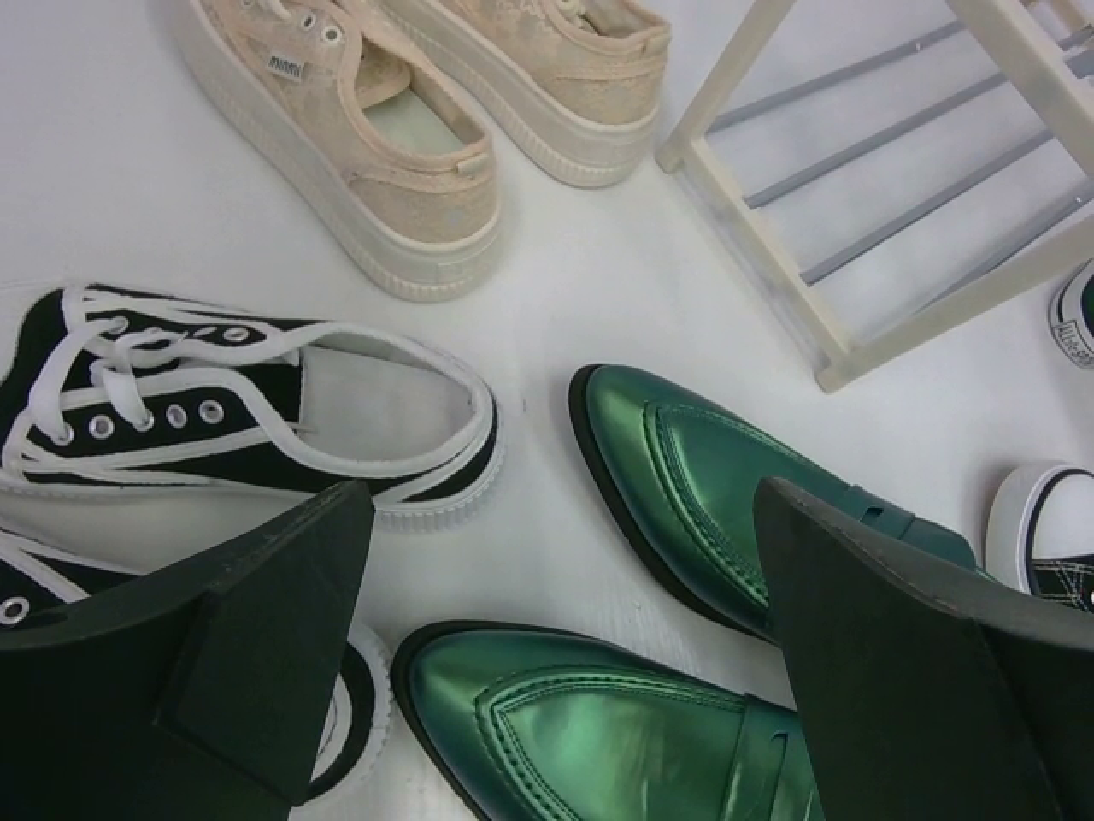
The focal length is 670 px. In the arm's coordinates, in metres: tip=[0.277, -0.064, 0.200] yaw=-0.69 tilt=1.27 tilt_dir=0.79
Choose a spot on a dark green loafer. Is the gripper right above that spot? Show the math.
Dark green loafer: pixel (677, 466)
Going straight down, the gripper lands at: (458, 593)
Offset right in the picture ≈ 0.090 m
Offset up in the picture ≈ 0.053 m
Picture right, in the arm's axes = (cos(yaw), sin(yaw)) = (cos(-0.69), sin(-0.69)) = (0.771, -0.637)
Picture up, in the arm's axes = (-sin(yaw), cos(yaw)) = (0.637, 0.771)
Move = offset right * picture right + offset up * picture up = 0.090 * (0.771, -0.637) + 0.053 * (0.637, 0.771) = (0.103, -0.016) m
New position = tip + move = (0.277, -0.064) + (0.103, -0.016) = (0.380, -0.080) m
Length of the move = sqrt(0.103^2 + (-0.016)^2) = 0.104 m
Lined up (within 0.02 m)? 0.104 >= 0.02, so no
